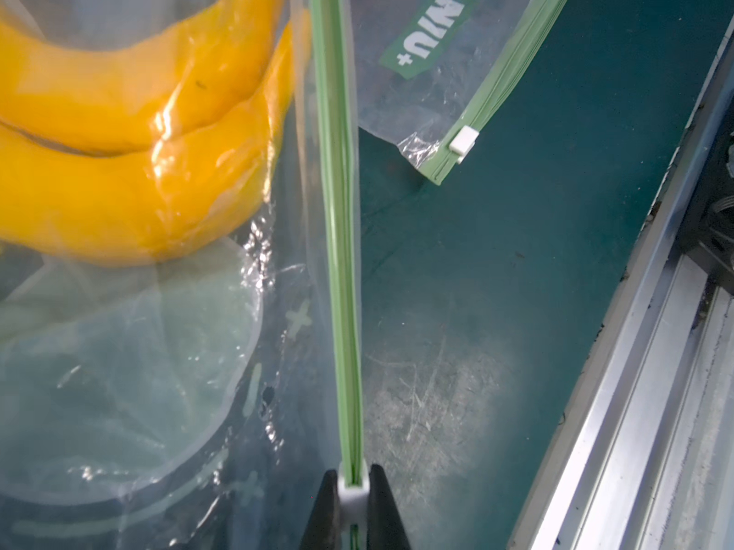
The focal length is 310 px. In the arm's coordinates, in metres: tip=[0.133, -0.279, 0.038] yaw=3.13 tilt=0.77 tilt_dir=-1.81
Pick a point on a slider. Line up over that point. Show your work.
Slider: at (351, 493)
Going straight down, the gripper lands at: (353, 458)
Offset right in the image ≈ -0.003 m
Offset up in the image ≈ -0.005 m
Image right, in the arm's axes = (cos(yaw), sin(yaw)) = (cos(3.13), sin(3.13)) = (-1.000, 0.012)
Image up, in the arm's axes = (-sin(yaw), cos(yaw)) = (-0.012, -1.000)
Move = offset right × image right + offset up × image up = -0.003 × (-1.000, 0.012) + (-0.005) × (-0.012, -1.000) = (0.003, 0.005) m
Goal = tip + move = (0.133, -0.279) + (0.003, 0.005) = (0.136, -0.274) m
Distance to move = √(0.003² + 0.005²) = 0.006 m
Lined up already (within 0.02 m)? 0.006 < 0.02, so yes
